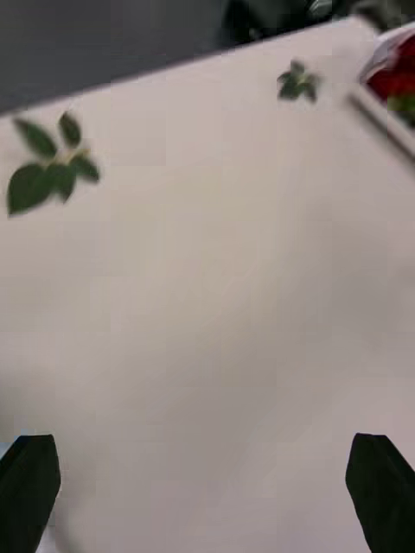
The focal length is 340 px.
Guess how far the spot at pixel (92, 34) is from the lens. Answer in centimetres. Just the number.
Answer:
185.7
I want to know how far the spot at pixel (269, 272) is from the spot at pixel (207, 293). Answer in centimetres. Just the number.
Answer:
10.5
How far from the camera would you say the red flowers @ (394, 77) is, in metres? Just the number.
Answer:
0.747
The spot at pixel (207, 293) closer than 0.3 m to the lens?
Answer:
no
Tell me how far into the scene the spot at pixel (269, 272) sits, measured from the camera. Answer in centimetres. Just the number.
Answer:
49.1
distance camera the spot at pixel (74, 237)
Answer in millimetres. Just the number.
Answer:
412
